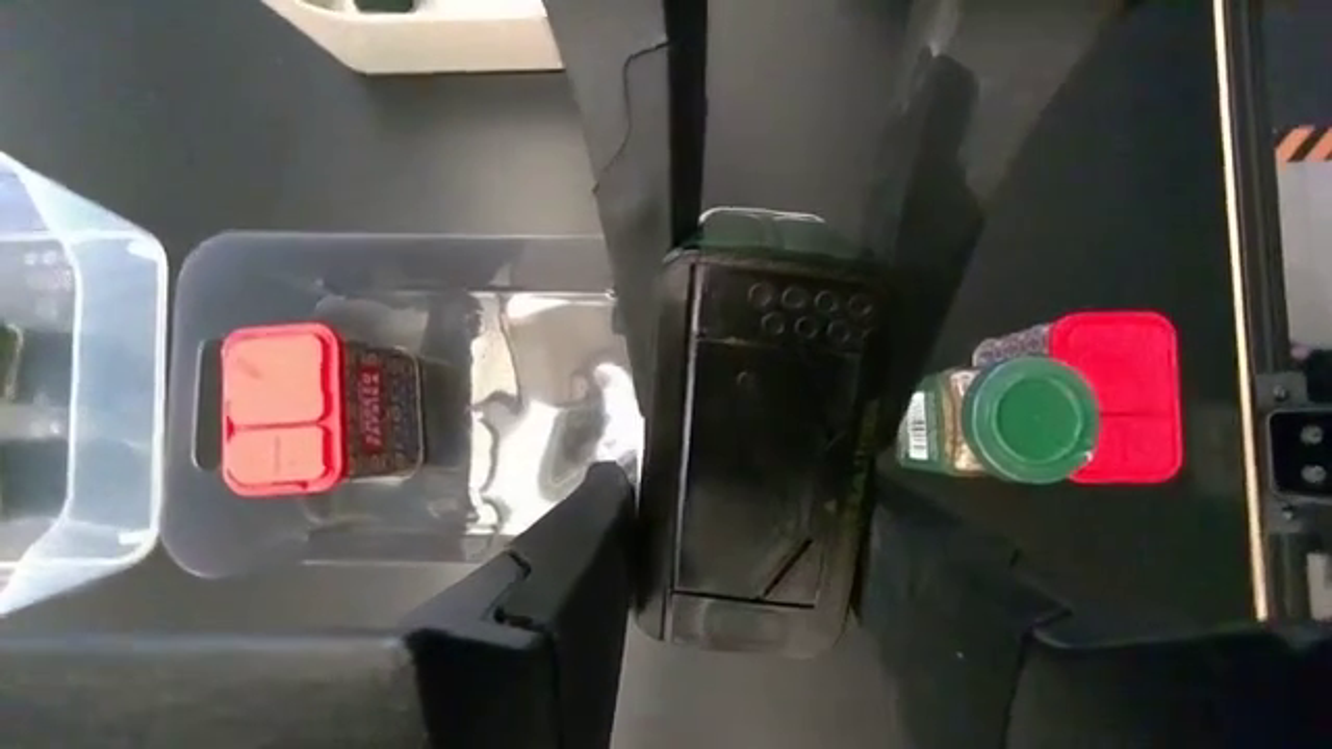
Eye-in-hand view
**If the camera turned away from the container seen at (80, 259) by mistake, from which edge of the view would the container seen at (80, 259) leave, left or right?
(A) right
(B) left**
(B) left

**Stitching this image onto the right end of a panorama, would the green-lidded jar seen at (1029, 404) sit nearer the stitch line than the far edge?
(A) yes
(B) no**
(B) no

